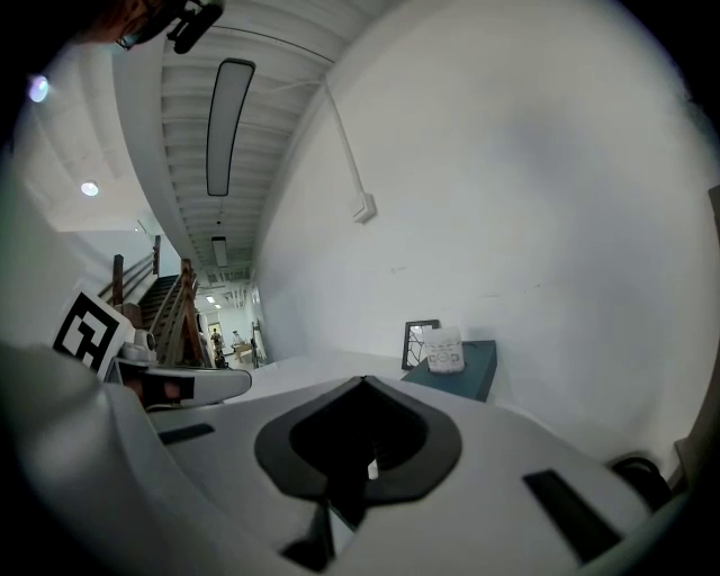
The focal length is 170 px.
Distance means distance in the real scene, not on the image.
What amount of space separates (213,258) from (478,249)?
404.4 cm

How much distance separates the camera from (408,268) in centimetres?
51.0

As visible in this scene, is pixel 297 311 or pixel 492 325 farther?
pixel 297 311

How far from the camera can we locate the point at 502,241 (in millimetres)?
309

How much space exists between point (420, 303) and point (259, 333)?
3.773 m

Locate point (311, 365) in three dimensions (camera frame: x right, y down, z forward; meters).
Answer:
(-0.251, 0.361, 0.769)

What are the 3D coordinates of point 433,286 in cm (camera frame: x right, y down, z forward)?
(19.9, -1.2, 45.7)

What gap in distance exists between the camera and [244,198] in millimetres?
1679

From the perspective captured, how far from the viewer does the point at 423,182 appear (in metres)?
0.423

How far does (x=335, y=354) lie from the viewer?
843mm

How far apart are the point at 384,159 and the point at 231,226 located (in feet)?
8.624

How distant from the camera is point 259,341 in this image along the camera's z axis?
10.972 feet

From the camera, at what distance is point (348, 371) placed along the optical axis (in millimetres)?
583

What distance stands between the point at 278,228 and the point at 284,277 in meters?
0.465

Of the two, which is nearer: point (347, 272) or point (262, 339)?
point (347, 272)

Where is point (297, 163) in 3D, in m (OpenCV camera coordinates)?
(-0.471, -0.919, 1.018)

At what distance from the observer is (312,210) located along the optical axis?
0.914 metres

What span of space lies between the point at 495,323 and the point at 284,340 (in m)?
1.942

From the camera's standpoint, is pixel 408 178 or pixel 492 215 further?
pixel 408 178

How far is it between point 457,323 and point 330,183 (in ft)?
2.676

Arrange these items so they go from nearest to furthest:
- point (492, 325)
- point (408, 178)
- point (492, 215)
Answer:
point (492, 215) < point (492, 325) < point (408, 178)

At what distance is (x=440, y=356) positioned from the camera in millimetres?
293

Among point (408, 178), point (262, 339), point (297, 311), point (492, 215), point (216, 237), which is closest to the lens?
point (492, 215)
